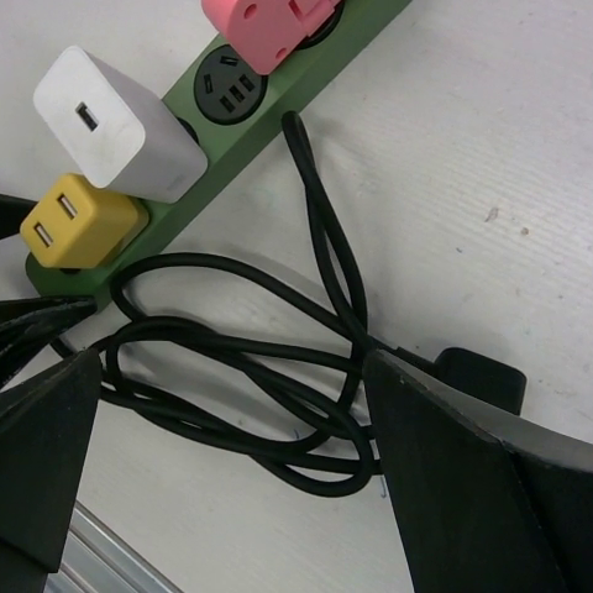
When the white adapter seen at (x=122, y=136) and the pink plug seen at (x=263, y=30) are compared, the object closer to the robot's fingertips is the white adapter.
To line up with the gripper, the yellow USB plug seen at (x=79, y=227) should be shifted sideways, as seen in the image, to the right.
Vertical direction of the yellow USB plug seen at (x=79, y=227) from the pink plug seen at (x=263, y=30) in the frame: down
